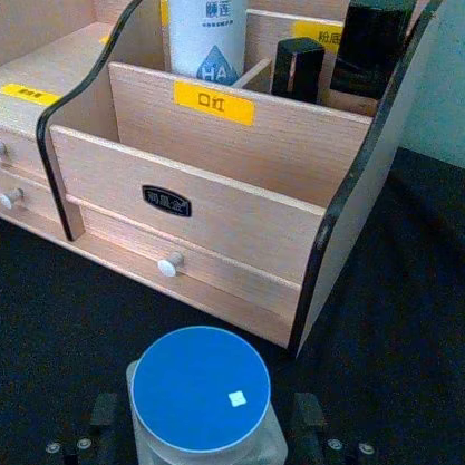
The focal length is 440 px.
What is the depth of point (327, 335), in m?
0.248
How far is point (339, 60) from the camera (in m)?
0.214
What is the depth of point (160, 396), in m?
0.159
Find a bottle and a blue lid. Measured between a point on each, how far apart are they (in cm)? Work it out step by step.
Bottle: pixel (206, 28), depth ≈ 23.2 cm
Blue lid: pixel (202, 379), depth ≈ 16.3 cm
Difference in the image plane ≈ 16.9 cm
Depth difference = 23.2 − 16.3 = 6.9 cm
Distance = √(difference in the image plane² + depth difference²) = √(16.9² + 6.9²) = 18.3 cm
